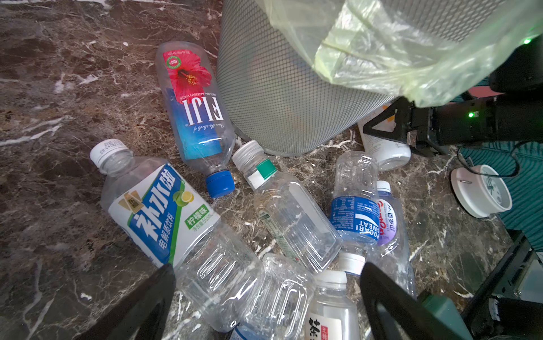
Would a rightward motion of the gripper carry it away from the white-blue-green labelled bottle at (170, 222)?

yes

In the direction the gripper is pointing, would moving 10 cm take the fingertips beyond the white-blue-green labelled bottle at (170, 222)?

yes

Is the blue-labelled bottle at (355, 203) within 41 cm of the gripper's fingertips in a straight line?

yes

